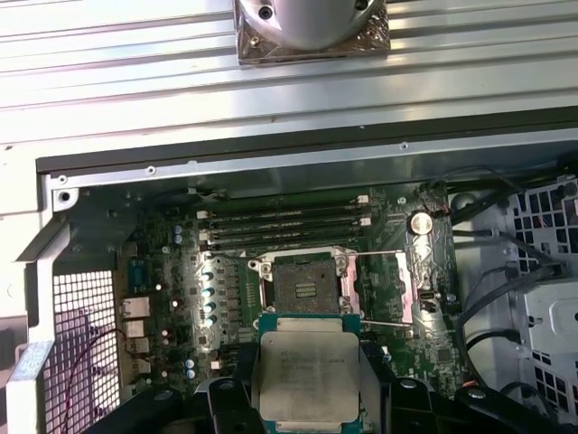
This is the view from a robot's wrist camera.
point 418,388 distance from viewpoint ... 11.1 centimetres
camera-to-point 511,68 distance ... 36.6 centimetres
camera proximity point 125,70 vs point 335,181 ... Point 335,181
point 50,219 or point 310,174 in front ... Point 50,219
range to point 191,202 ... 33.7 centimetres
